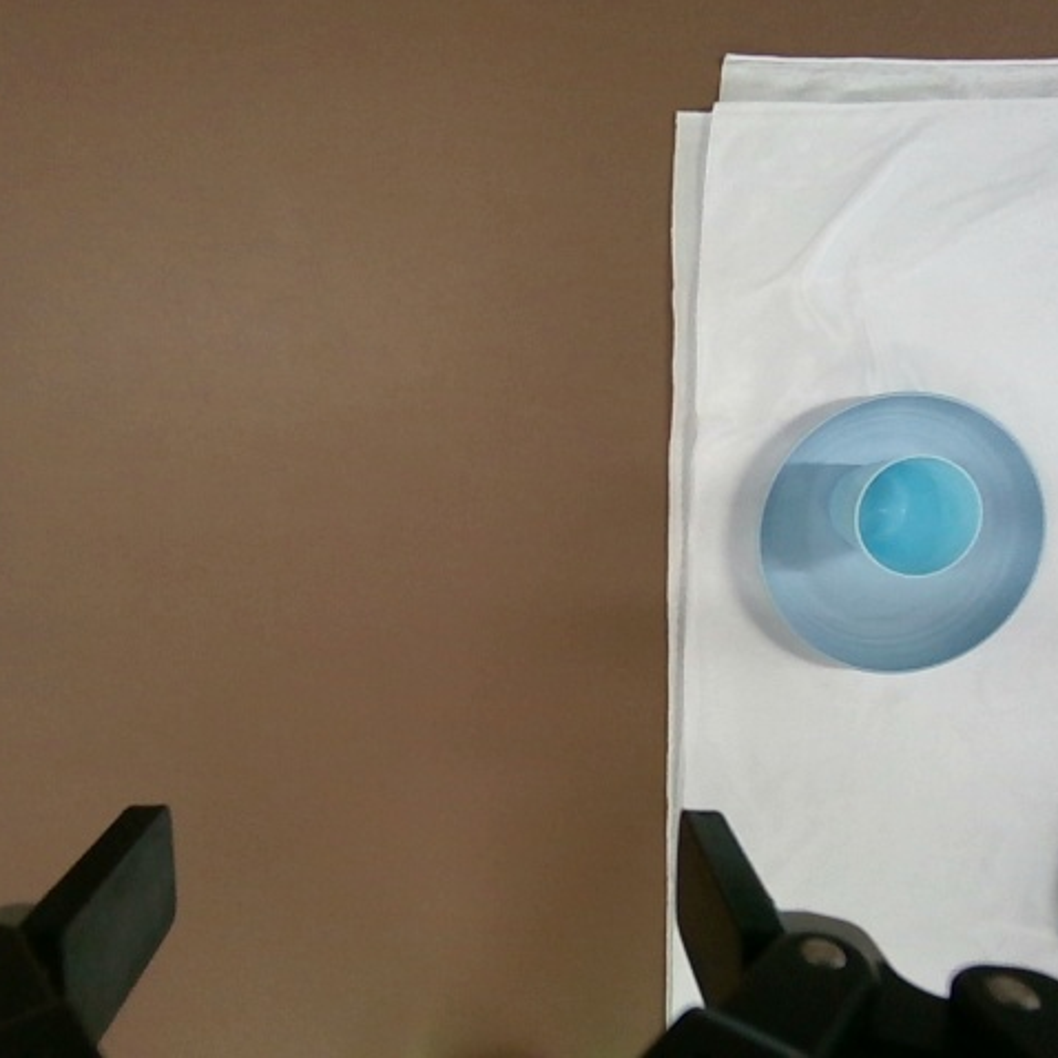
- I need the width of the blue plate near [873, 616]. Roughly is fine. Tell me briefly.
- 0.20 m, roughly.
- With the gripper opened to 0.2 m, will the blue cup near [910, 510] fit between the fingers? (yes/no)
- Yes.
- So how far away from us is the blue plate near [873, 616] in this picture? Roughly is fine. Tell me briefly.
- The camera is 0.61 m from the blue plate near [873, 616].
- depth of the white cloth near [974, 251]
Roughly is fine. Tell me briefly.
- Looks like 0.58 m.
